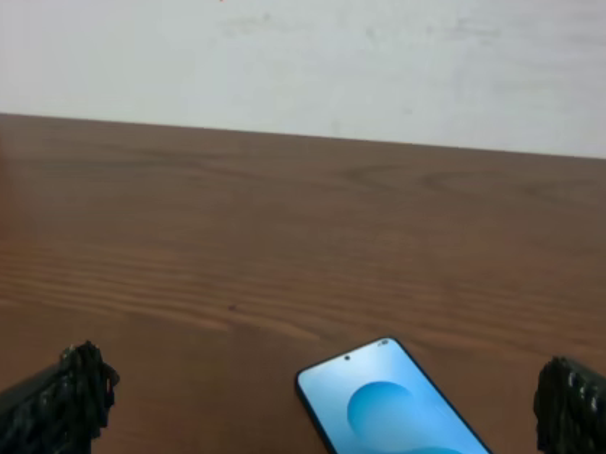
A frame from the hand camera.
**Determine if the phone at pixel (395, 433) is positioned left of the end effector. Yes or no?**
No

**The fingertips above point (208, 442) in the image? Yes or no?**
Yes

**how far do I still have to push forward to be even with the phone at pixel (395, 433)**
Around 10.6 cm

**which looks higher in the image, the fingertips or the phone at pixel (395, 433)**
The fingertips

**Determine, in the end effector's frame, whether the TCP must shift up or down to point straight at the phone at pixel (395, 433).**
Down

